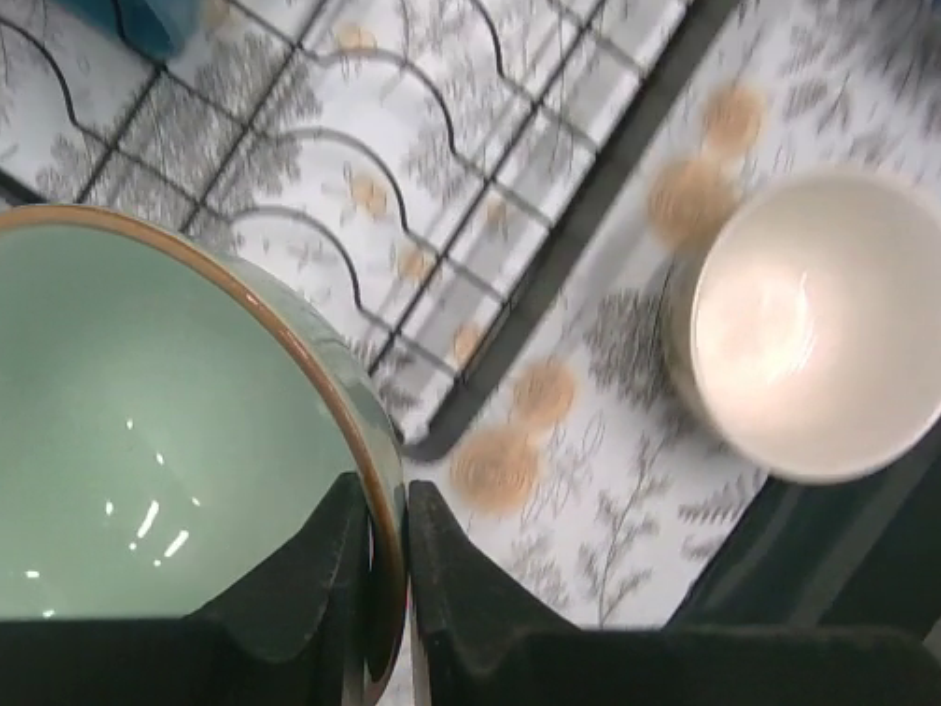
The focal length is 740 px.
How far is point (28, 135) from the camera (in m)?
0.288
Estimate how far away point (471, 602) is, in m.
0.084
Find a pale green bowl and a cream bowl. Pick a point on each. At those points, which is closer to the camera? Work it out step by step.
Pale green bowl: pixel (124, 413), depth ≈ 16.0 cm
Cream bowl: pixel (816, 333), depth ≈ 33.5 cm
Comparison: 16.0 < 33.5
Closer: pale green bowl
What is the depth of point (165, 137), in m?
0.293
